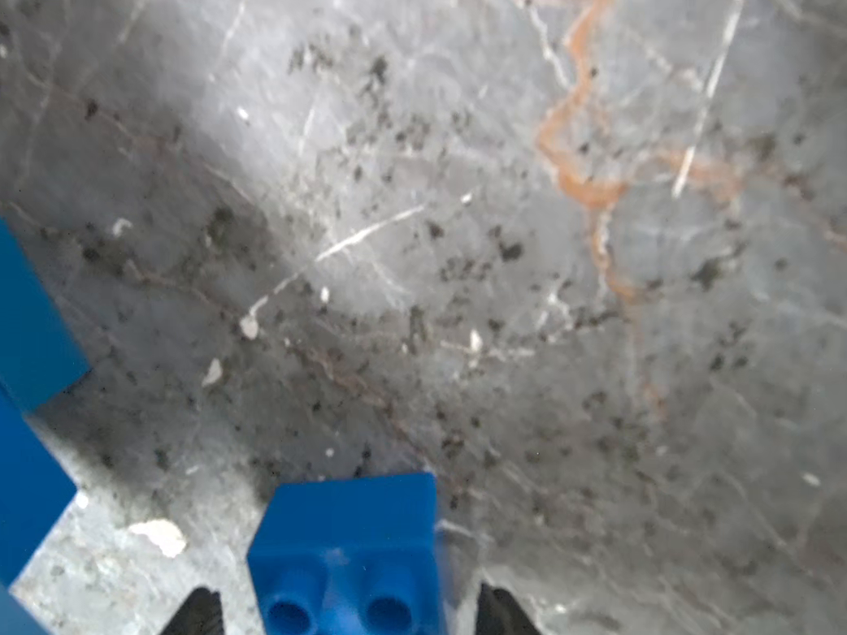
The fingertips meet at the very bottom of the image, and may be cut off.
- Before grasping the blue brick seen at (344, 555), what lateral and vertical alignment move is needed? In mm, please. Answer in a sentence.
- In the wrist camera view, aligning the jaws with the blue brick seen at (344, 555) takes a move of 3 mm left and 15 mm up.
